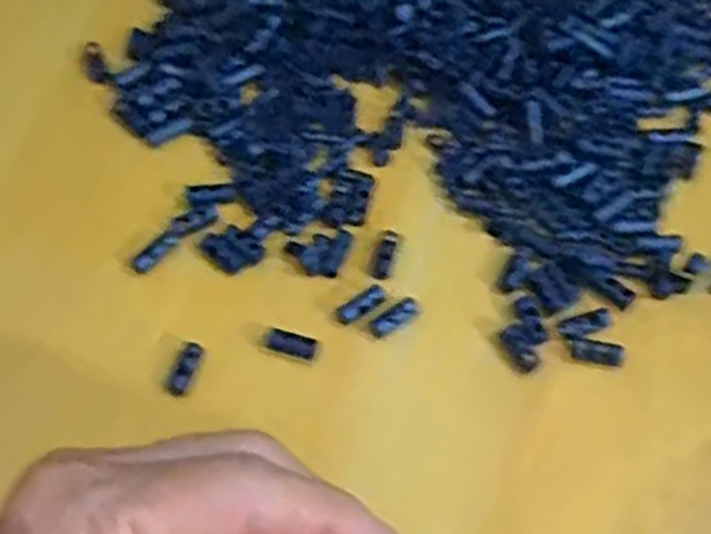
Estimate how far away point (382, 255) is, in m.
0.334
